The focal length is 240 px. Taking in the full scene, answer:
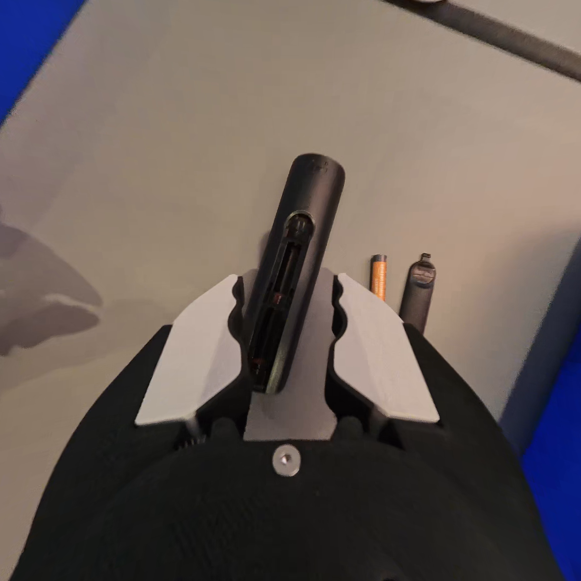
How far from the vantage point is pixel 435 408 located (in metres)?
0.064

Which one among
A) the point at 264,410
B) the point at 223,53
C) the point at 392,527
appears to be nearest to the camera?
the point at 392,527

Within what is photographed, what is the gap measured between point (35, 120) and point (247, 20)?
208mm

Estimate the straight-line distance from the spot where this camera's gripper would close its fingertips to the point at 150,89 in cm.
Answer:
22.0

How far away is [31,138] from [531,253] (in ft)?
1.405

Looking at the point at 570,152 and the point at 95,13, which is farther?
the point at 95,13

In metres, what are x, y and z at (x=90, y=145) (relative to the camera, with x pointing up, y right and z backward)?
(0.127, -0.174, -0.212)

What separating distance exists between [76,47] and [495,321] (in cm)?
42.7

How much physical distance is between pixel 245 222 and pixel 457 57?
22.4cm

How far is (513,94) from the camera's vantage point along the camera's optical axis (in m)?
0.198

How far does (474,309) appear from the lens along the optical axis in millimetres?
185

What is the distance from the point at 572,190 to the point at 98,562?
1.034 feet

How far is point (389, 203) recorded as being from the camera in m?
0.196

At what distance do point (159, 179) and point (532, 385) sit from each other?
0.332 m

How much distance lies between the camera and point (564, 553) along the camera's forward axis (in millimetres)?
128

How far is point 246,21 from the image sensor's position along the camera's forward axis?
0.707ft

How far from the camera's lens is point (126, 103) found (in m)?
0.214

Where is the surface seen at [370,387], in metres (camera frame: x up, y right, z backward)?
(-0.027, 0.023, -0.069)

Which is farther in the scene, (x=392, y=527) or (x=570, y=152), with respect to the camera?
(x=570, y=152)

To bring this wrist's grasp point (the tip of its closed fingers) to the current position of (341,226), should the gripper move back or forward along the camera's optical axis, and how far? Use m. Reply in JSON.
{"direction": "forward", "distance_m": 0.051}

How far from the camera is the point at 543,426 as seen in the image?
169 millimetres

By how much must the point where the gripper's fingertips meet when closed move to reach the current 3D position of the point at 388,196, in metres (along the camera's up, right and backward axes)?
(0.069, 0.080, -0.051)

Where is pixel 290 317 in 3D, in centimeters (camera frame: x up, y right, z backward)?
(-1.9, 0.0, -17.2)

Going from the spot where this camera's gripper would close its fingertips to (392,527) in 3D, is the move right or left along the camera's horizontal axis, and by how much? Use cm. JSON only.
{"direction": "right", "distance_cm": 1.9}

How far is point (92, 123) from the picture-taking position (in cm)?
21.4

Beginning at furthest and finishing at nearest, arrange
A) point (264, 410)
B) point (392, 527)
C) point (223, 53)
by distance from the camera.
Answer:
1. point (223, 53)
2. point (264, 410)
3. point (392, 527)

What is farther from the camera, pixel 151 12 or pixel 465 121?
pixel 151 12
